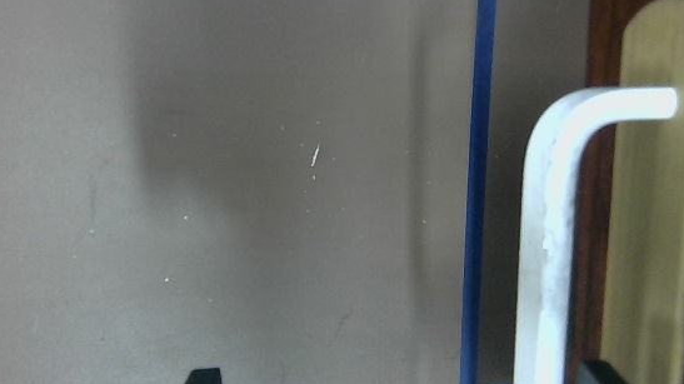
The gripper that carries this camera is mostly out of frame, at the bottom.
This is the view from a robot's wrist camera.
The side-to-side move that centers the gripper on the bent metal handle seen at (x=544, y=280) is 4.1 centimetres right.
